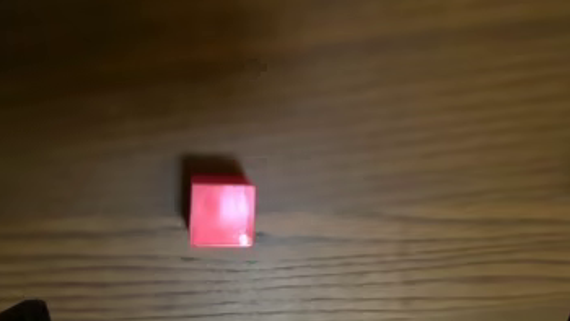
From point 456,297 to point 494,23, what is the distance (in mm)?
145

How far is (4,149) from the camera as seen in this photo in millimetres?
230

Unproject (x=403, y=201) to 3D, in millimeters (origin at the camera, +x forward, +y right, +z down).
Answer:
(270, 61, 21)

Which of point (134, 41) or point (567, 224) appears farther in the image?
point (567, 224)

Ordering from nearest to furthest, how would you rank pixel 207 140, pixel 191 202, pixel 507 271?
pixel 191 202, pixel 207 140, pixel 507 271

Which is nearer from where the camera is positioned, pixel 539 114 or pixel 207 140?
pixel 207 140

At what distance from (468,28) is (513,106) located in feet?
0.16

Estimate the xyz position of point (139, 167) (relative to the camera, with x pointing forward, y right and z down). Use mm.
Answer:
(243, -66, 3)

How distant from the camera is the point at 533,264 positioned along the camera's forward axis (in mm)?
285

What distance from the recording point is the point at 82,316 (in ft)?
0.79

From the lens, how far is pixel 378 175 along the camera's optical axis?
0.874 feet

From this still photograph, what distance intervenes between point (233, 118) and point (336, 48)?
0.200 ft

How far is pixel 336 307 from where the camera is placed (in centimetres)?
26.3

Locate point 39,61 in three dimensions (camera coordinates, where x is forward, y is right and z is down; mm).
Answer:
(229, -106, -43)

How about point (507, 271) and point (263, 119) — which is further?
point (507, 271)

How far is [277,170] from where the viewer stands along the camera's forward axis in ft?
0.84

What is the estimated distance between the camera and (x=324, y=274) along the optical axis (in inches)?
10.32

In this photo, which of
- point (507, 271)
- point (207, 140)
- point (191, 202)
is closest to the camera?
point (191, 202)

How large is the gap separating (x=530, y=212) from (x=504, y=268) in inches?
1.32

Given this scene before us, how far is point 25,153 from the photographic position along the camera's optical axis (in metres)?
0.23

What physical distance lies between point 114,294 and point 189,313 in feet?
0.11

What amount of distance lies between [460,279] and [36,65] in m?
0.23

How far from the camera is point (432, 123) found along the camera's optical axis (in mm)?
270
